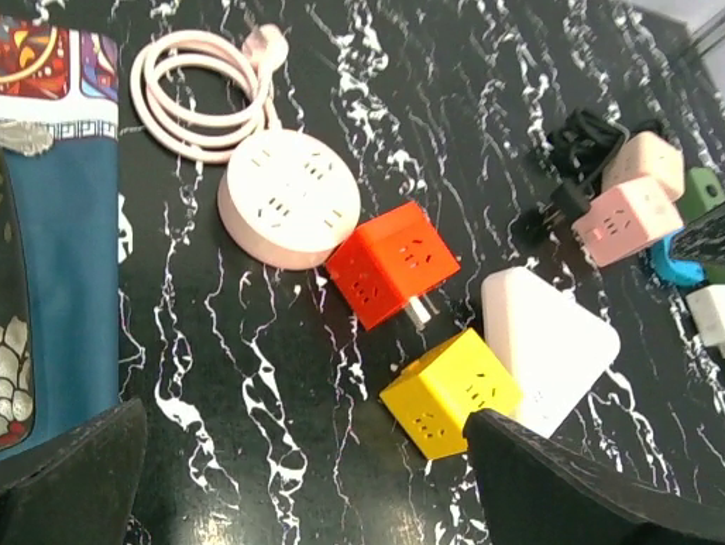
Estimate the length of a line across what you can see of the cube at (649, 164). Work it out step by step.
Real size ~ 6.6 cm
Edges: (614, 159), (683, 169)
Size in pixels = sqrt((683 - 614)**2 + (169 - 159)**2) = 70 px
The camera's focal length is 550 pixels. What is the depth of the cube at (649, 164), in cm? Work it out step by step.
Depth = focal length * real size / size in pixels = 550 * 6.6 / 70 = 51.9 cm
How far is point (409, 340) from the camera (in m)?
0.418
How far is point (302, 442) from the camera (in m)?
0.358
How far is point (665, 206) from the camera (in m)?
0.505
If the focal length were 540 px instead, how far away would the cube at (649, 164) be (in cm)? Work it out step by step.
Depth = focal length * real size / size in pixels = 540 * 6.6 / 70 = 50.9 cm
